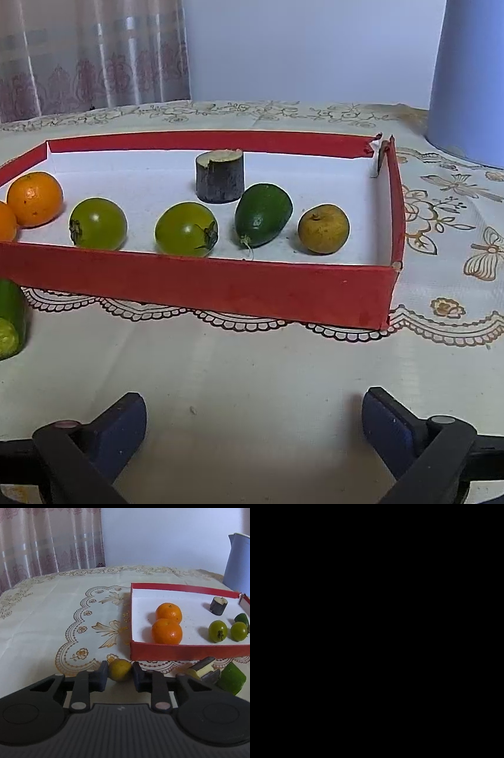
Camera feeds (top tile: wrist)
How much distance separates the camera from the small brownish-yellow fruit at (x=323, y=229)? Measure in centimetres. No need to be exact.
Approximately 24 centimetres.
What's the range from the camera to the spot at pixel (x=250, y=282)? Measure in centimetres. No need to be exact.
19 centimetres or so.
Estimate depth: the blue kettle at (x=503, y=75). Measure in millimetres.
I'd estimate 362 millimetres.
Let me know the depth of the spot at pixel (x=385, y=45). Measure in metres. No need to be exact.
About 0.97 metres from the camera.
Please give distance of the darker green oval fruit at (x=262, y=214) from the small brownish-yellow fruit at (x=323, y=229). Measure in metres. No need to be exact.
approx 0.04 metres
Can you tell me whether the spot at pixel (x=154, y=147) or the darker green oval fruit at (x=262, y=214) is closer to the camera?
The darker green oval fruit at (x=262, y=214) is closest.
